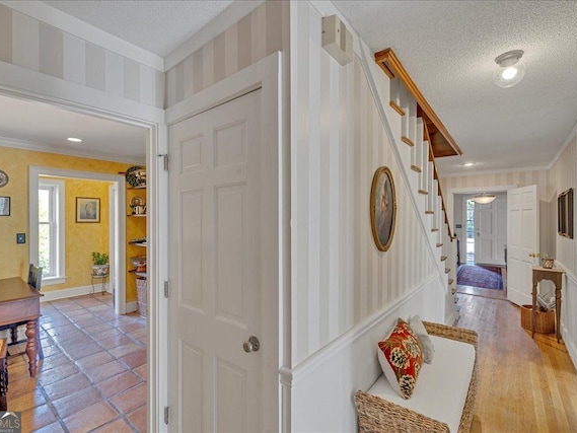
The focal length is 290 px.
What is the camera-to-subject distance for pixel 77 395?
232 centimetres

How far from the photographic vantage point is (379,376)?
1828mm

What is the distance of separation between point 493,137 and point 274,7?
131 inches

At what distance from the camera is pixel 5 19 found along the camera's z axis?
3.79 ft

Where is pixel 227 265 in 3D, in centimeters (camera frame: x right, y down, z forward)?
(-29, 23, 139)

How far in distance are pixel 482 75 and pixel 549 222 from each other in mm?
4391

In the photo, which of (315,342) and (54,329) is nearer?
(315,342)

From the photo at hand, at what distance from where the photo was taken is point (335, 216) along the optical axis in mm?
1410

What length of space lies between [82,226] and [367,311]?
5713 mm

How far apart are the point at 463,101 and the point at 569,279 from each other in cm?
260

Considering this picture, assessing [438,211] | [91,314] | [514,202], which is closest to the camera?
[438,211]

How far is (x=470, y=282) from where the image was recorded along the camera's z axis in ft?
22.8

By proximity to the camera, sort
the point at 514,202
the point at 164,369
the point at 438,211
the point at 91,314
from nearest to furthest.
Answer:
the point at 164,369 → the point at 438,211 → the point at 91,314 → the point at 514,202

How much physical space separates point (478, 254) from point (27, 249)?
1079 centimetres

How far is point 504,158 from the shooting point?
186 inches

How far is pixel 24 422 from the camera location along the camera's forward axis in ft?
6.60

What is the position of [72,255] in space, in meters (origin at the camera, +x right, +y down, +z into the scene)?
(-3.95, 0.70, 5.25)

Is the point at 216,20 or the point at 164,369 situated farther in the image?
the point at 164,369

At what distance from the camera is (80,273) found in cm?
533

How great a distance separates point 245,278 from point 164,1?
1.26 metres

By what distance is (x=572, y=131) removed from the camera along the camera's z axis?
3231 mm

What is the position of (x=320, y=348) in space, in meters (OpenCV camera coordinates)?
(0.14, 0.58, 1.29)

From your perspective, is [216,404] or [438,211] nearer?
[216,404]
